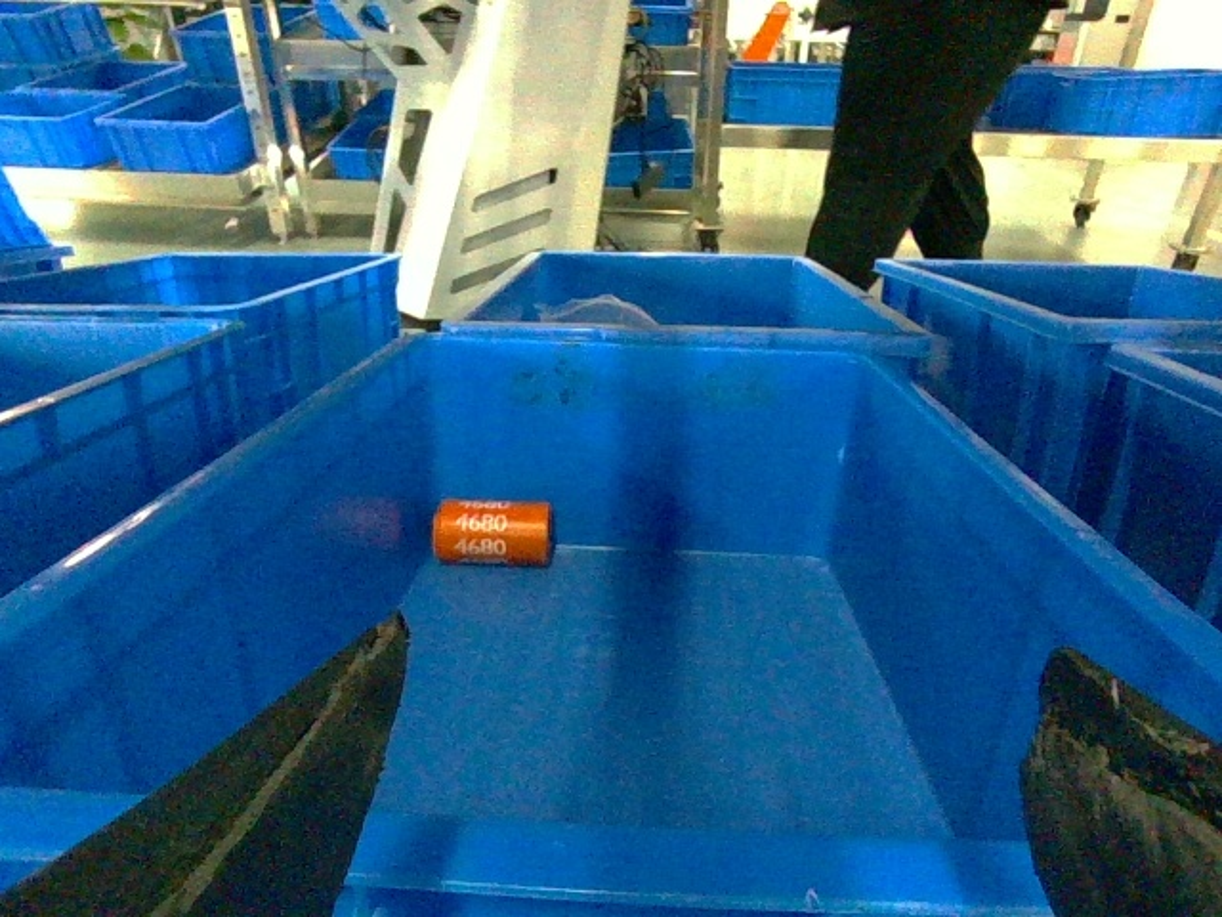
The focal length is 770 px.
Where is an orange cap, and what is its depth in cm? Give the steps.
Location: (506, 533)
Edges: (434, 533), (550, 533)
Apparent span = 550 - 434 = 116 px
Real span ≈ 7.9 cm
Depth = focal length × real span / apparent span = 770 × 7.9 / 116 = 52.4 cm
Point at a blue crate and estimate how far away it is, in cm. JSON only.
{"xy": [617, 740], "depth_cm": 39.0}
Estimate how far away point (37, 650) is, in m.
0.196
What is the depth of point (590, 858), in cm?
14.4
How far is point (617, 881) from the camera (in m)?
0.140
